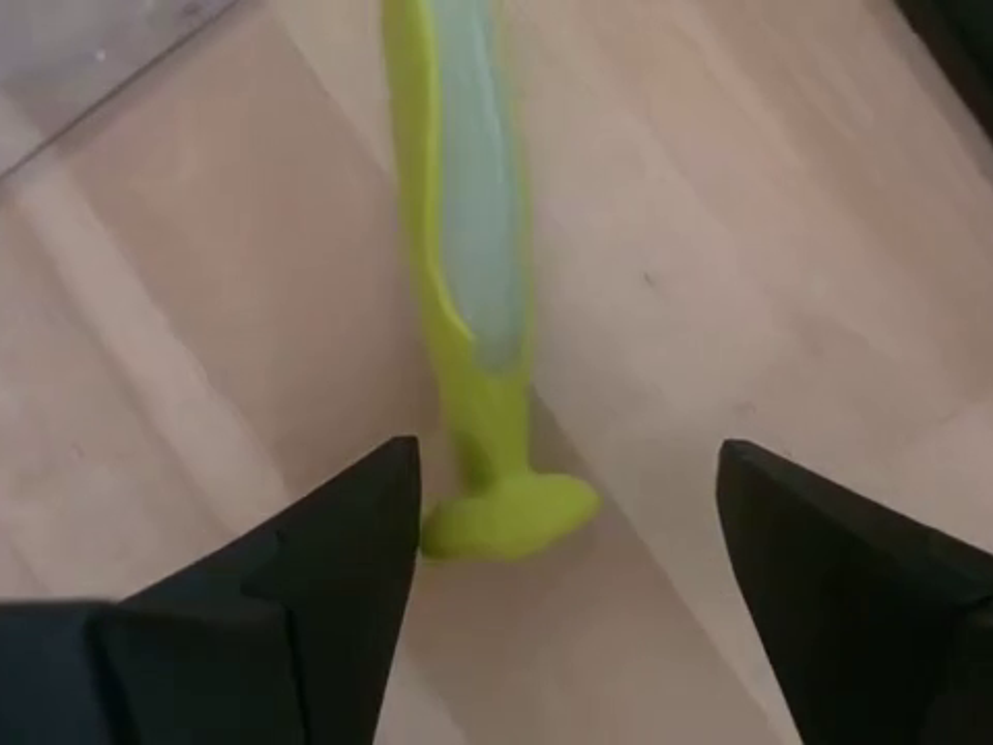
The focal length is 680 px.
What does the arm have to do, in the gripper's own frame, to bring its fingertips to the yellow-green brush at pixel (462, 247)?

Left: 1.7 centimeters, up: 3.6 centimeters, forward: 1.4 centimeters

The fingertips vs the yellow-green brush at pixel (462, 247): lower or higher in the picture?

Lower

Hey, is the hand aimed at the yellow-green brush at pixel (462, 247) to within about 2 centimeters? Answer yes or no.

No

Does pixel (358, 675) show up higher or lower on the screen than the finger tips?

Lower

